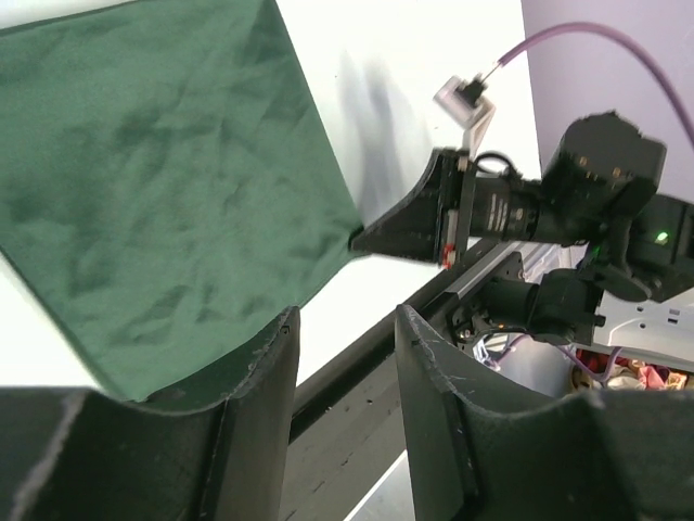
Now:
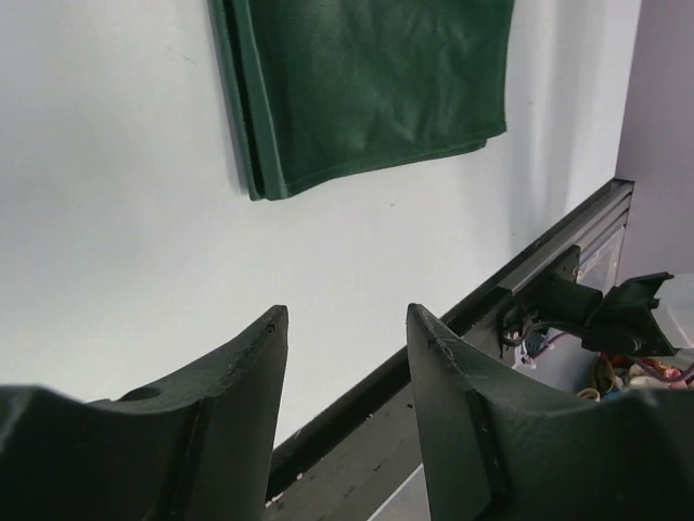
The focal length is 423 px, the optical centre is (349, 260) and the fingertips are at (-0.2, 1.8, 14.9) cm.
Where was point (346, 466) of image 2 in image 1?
[312, 458]
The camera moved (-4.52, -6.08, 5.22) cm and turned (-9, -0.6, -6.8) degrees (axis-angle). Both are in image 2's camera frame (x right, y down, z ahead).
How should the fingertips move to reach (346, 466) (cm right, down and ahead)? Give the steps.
Match in image 1: (312, 458)
Lens distortion: small
With the camera's turn undone = (312, 458) rotated by (9, 0.6, 6.8) degrees = (300, 377)
Shift in y = 377 − 466 = -89 px
Pixels from centre = 377 − 260 = 117 px
Depth = (focal length × move down − pixels from centre × move ahead) / shift = (423 × (-6.08) − 117 × 5.22) / (-89) = (-2571.84 − 610.74) / (-89) = -3182.58 / (-89) = 35.8 cm
Right of the camera ≈ -0.3 cm
Down from the camera ≈ 17.6 cm
Offset = (right, down, depth) − fingertips = (-0.3, 17.6, 35.8) − (-0.2, 1.8, 14.9) = (-0.1, 15.8, 20.9) cm
Would closing now pinch that exact spot? no
